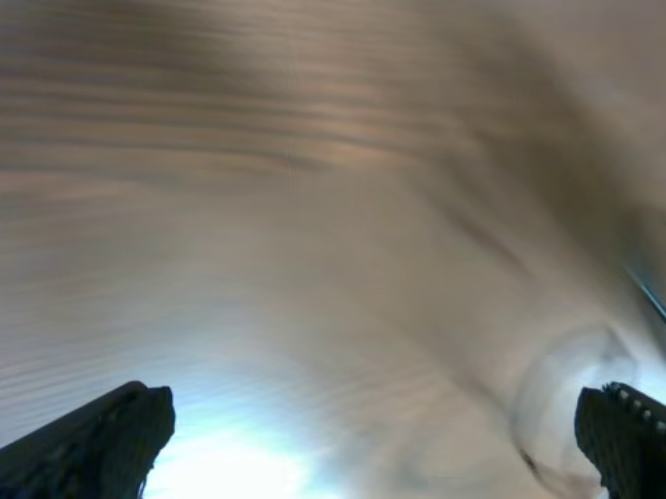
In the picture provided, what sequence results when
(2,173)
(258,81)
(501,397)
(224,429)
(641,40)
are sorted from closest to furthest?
(2,173) < (224,429) < (258,81) < (501,397) < (641,40)

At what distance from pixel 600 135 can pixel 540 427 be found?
0.31 meters

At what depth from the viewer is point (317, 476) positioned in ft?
0.97

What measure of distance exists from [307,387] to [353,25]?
0.26 meters

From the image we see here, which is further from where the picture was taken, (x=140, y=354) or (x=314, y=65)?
(x=314, y=65)

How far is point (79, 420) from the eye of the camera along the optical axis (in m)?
0.08

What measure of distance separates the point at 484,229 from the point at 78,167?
0.962 ft

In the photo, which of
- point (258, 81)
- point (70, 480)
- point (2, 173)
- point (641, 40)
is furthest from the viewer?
point (641, 40)

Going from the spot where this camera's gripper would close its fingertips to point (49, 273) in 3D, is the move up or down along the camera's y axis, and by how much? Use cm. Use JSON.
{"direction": "up", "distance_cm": 2.1}

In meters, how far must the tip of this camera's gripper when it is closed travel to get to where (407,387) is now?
0.25

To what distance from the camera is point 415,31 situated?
1.181 feet

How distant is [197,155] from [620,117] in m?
0.46

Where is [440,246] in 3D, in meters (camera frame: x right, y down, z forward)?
(0.086, -0.003, 0.353)

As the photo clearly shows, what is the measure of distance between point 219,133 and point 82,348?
0.469ft

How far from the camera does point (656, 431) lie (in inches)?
2.79

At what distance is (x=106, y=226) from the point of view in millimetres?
257

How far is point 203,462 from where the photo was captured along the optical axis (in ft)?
0.88

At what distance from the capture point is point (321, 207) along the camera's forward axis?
312mm

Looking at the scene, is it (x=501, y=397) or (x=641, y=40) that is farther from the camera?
(x=641, y=40)

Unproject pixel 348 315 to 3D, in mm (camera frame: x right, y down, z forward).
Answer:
(12, 46, 314)

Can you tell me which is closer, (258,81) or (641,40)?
(258,81)

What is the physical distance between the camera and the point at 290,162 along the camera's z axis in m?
0.30

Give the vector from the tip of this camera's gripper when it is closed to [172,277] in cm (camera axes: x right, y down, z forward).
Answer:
(-10.0, -1.7, 17.4)

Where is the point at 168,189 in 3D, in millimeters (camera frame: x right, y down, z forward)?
(-94, -35, 272)

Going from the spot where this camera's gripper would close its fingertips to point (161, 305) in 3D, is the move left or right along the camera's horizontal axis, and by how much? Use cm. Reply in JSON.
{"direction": "left", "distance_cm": 10.5}

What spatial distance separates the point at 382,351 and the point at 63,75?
0.833ft

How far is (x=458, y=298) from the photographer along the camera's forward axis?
1.171 feet
